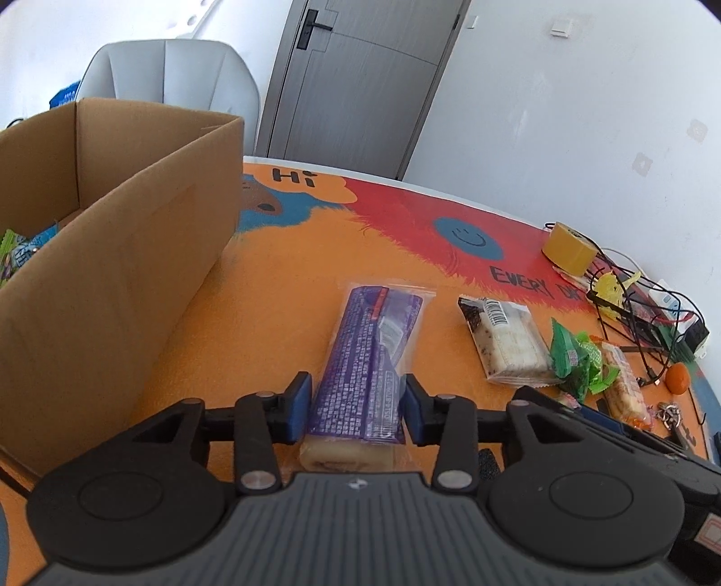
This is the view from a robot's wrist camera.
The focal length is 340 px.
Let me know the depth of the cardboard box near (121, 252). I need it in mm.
88mm
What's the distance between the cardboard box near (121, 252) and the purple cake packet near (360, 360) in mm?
103mm
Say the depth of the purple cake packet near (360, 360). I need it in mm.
142mm
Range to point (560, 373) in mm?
195mm
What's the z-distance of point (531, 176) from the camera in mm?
947mm
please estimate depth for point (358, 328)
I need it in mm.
159mm
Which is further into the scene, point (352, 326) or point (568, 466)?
point (352, 326)
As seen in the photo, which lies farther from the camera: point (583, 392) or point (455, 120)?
point (455, 120)
